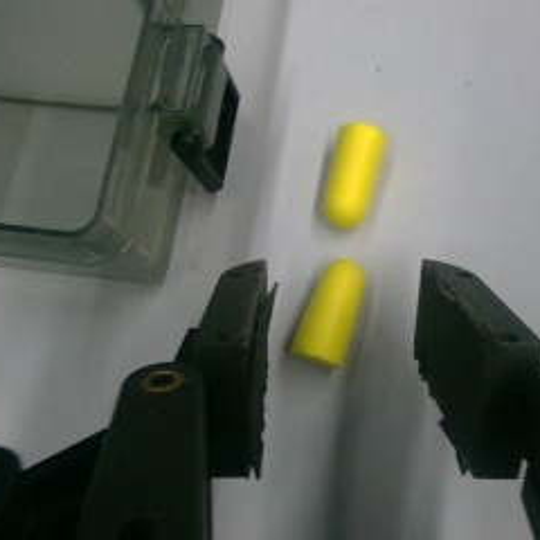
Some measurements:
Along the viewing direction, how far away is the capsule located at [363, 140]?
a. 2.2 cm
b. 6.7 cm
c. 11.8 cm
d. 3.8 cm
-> c. 11.8 cm
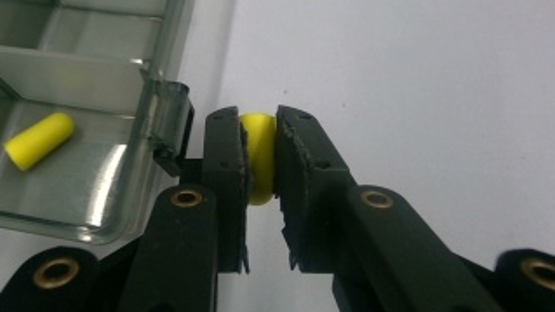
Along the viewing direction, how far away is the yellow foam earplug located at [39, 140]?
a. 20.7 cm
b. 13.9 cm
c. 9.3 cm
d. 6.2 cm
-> b. 13.9 cm
